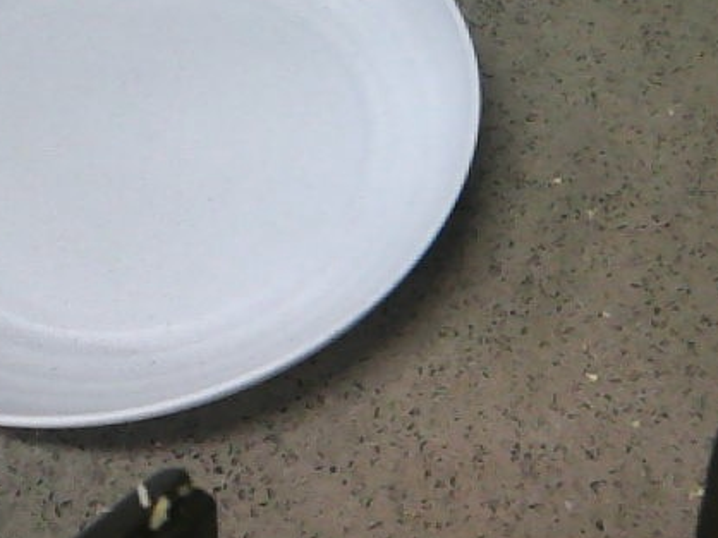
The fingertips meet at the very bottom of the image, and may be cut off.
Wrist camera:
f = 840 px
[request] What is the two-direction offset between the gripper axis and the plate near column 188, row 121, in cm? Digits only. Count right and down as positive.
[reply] (-9.2, -2.2)
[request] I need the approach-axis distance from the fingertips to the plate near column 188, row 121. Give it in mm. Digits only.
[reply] 204
